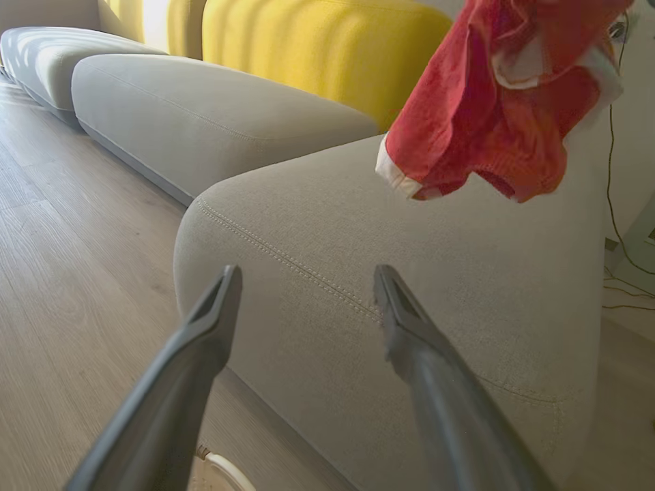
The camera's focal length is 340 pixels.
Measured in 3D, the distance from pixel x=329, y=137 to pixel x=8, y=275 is 84.7 cm.
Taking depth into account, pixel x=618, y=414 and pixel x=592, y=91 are 79.9 cm apart.
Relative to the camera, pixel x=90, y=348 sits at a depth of 62.2 cm.
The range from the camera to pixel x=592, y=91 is 22.5 cm.
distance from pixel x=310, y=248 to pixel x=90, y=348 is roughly 52.5 cm
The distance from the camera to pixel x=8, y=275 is 72.6 cm.
